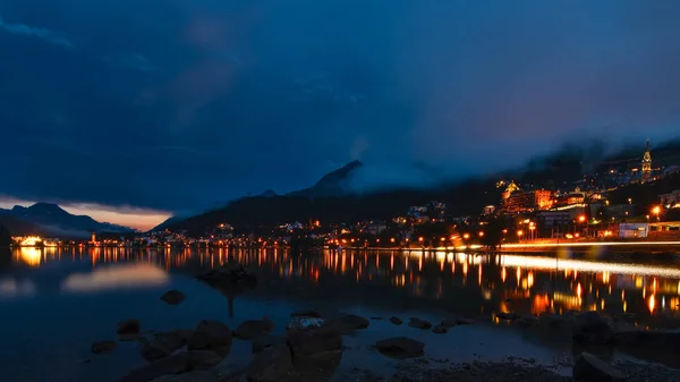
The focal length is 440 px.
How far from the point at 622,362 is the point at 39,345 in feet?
96.7

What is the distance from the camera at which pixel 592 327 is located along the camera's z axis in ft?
72.2

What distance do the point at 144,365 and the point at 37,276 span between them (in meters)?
62.3

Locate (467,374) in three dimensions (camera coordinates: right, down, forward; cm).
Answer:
(499, 718, 1708)

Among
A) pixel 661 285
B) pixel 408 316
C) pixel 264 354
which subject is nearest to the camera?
pixel 264 354

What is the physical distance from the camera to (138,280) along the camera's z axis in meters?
61.8

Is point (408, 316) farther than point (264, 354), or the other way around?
point (408, 316)

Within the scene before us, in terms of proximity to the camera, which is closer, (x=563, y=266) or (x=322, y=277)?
(x=322, y=277)

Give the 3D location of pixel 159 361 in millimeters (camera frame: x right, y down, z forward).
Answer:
(-7528, 7080, 18188)

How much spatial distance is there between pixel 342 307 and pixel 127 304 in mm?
19799

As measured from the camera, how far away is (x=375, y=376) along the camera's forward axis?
17188mm

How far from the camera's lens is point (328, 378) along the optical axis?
17.1m

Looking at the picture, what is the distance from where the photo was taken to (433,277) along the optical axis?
196 ft

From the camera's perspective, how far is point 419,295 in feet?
137

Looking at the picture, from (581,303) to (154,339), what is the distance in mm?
31775

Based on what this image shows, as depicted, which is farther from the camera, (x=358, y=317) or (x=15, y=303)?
(x=15, y=303)

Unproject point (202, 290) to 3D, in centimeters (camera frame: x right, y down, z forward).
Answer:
(-1558, 1128, 4941)

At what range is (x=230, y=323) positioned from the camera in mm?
30234

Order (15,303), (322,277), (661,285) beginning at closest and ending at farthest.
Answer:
(15,303) < (661,285) < (322,277)

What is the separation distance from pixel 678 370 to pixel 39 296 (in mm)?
52146

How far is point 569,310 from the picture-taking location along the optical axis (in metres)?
31.6

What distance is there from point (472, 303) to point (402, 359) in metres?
18.8

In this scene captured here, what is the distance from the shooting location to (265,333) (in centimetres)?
2520
